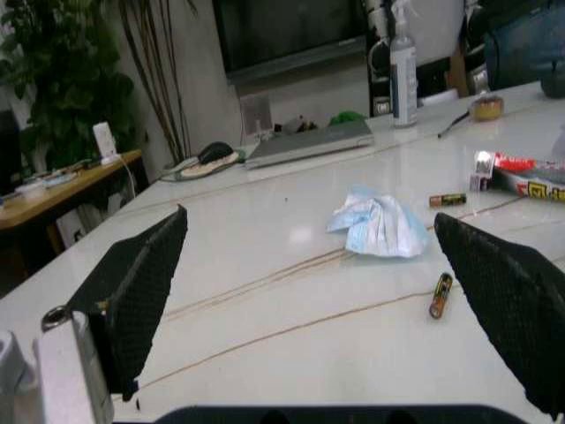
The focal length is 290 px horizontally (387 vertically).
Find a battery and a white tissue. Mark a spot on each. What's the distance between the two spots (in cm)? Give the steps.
Battery: pixel (444, 284), depth ~ 24.6 cm
White tissue: pixel (385, 230), depth ~ 34.8 cm
Difference in the image plane ~ 3.5 cm
Depth difference = 34.8 - 24.6 = 10.2 cm
Total distance = sqrt(difference in the image plane**2 + depth difference**2) = sqrt(3.5**2 + 10.2**2) = 10.8 cm
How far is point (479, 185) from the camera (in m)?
0.37
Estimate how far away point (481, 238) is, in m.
0.09
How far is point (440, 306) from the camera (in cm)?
23.0
